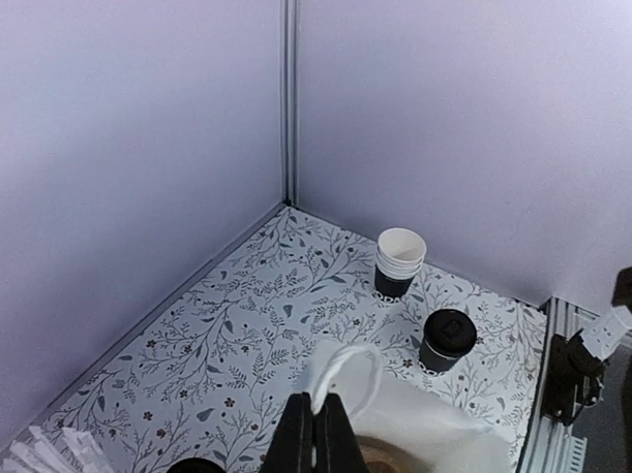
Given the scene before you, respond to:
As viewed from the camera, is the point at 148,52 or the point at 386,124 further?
the point at 386,124

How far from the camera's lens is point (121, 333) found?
0.613 meters

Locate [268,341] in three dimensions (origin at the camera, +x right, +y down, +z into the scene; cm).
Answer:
(-8.6, 19.1, 61.9)

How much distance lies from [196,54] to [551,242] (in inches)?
31.25

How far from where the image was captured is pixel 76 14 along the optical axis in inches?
12.77

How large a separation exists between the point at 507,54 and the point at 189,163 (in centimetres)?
61.6

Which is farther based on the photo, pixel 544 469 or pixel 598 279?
pixel 598 279

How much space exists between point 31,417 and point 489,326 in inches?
35.69

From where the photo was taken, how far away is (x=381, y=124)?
2.299 feet

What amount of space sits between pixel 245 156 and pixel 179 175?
19.0 centimetres

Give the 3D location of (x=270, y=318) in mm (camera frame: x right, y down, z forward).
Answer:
(-87, 157, 659)

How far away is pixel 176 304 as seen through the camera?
0.666 meters

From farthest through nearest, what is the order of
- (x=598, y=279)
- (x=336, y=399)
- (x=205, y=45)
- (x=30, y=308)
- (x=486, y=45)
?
(x=598, y=279) → (x=205, y=45) → (x=486, y=45) → (x=30, y=308) → (x=336, y=399)

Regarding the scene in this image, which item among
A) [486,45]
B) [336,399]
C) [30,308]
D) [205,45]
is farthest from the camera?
[205,45]

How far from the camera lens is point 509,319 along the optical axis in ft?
2.184

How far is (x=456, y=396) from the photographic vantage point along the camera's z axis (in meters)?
0.541

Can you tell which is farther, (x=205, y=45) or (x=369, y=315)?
(x=369, y=315)

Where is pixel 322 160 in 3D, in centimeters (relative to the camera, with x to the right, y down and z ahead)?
(1.5, -18.2, 83.0)

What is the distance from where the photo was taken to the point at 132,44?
1.397 ft

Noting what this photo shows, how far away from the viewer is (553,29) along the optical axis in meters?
0.425

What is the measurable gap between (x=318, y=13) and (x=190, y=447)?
82.2cm

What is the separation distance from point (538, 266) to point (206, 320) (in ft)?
2.357

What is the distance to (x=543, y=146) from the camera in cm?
54.9
